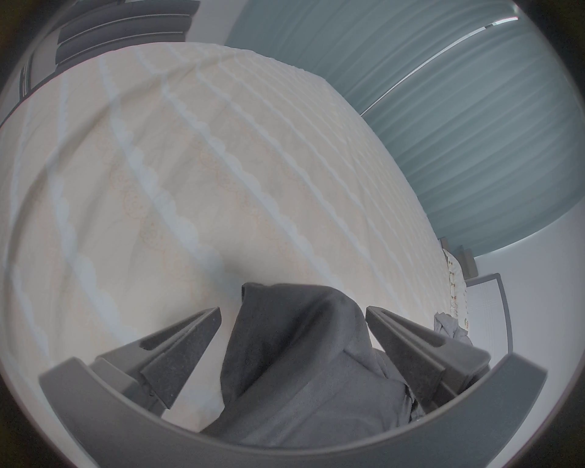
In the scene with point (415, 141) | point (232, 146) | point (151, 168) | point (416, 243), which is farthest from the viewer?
point (415, 141)

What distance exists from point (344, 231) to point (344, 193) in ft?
0.24

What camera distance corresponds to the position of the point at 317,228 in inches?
7.10

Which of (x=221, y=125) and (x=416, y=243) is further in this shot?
(x=416, y=243)

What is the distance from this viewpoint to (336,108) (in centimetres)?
48.0

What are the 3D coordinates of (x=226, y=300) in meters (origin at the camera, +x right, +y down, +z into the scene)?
(-0.047, 0.048, 0.103)

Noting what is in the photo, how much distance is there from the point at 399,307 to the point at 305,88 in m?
0.63

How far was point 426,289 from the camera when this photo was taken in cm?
37.5

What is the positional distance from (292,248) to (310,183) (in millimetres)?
99

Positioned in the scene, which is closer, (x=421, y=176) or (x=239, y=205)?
(x=239, y=205)

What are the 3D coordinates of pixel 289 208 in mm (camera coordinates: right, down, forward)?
(-2, -27, 166)

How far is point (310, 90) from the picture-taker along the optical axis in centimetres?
41.5

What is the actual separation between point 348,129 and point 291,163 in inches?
14.97

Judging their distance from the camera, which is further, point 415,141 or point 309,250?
point 415,141

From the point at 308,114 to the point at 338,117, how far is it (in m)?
0.20

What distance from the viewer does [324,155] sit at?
259 millimetres

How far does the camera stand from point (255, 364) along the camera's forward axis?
0.09 meters

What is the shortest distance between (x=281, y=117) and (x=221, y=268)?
10.03 inches

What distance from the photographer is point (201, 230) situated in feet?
0.36

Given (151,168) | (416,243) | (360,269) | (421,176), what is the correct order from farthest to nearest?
(421,176)
(416,243)
(360,269)
(151,168)

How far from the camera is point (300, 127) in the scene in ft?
0.82

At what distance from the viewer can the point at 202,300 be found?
0.307 ft

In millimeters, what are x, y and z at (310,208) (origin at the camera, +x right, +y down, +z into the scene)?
(23, -30, 186)
